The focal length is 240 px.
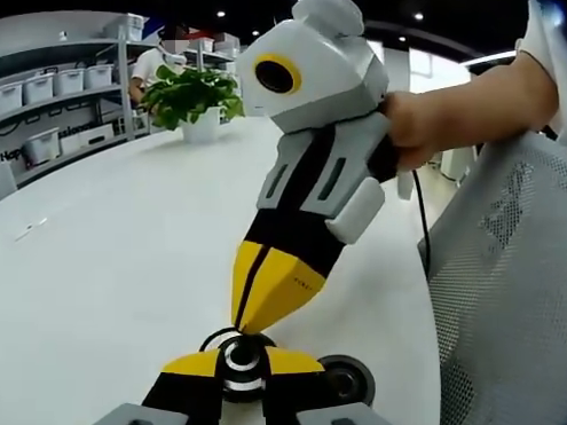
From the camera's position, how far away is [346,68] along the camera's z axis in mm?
100

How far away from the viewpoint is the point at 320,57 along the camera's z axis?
0.101 metres

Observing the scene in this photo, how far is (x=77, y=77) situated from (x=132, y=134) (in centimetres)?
92.8

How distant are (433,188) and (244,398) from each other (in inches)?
145.74

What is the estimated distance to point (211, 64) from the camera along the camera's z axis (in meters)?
3.729

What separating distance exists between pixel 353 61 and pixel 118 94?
299.2 cm

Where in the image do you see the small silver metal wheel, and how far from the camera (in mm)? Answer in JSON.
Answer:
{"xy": [242, 369], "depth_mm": 105}

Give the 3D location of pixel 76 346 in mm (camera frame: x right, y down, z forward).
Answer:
(-152, 96, 109)

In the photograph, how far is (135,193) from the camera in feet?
1.255

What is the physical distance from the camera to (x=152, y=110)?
69.7 cm

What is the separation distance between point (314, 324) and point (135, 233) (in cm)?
23.4

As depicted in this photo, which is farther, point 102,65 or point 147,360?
point 102,65

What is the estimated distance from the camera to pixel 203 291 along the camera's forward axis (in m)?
0.181

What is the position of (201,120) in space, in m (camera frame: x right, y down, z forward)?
(-0.270, -0.320, 0.755)

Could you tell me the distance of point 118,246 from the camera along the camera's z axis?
22.9 cm

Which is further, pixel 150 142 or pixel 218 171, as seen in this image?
pixel 150 142

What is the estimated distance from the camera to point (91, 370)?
0.318 ft

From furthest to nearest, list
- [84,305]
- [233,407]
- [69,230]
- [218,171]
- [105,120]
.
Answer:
[105,120] → [218,171] → [69,230] → [84,305] → [233,407]
